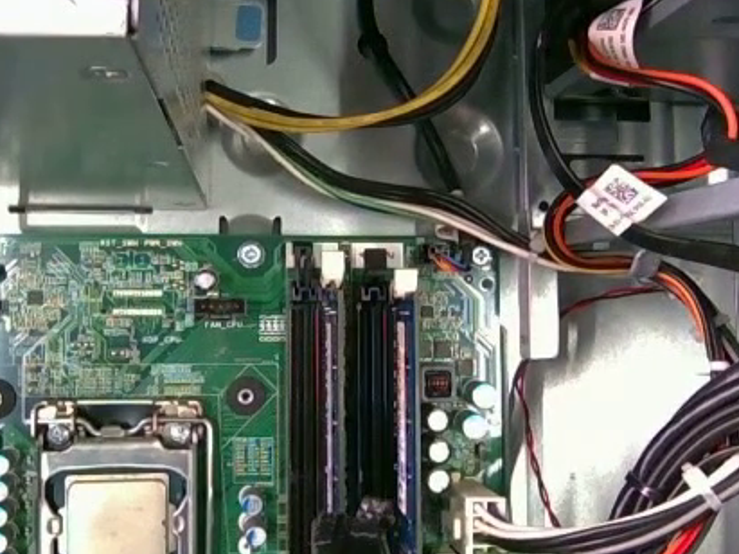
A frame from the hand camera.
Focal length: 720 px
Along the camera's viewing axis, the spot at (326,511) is 20.8 cm out.
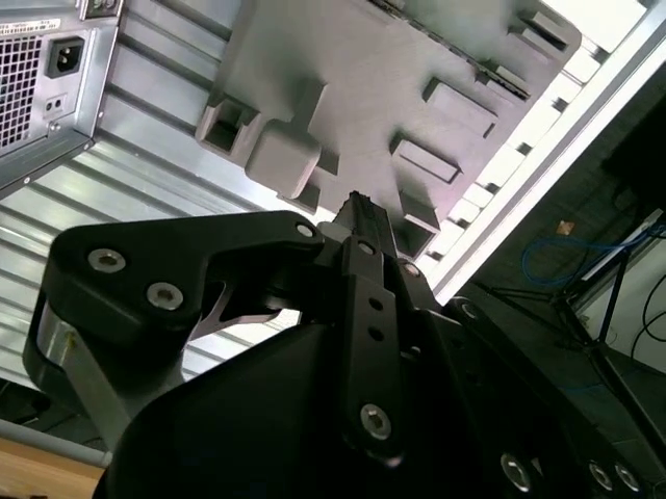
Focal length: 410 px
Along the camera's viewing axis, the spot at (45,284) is 7.5 cm out.
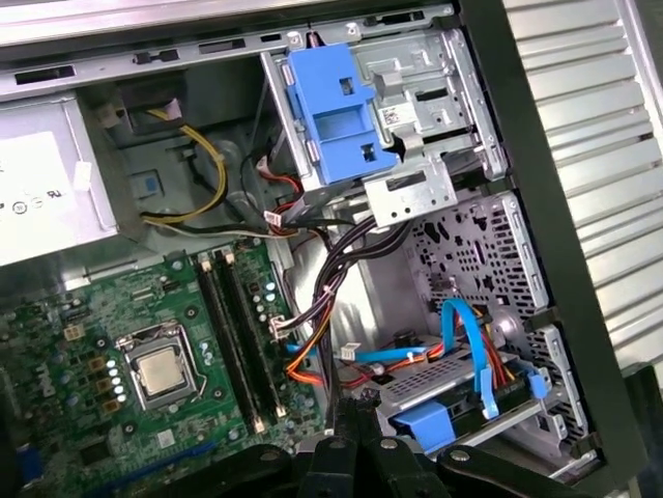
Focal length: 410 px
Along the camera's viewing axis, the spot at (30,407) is 32.3 cm out.
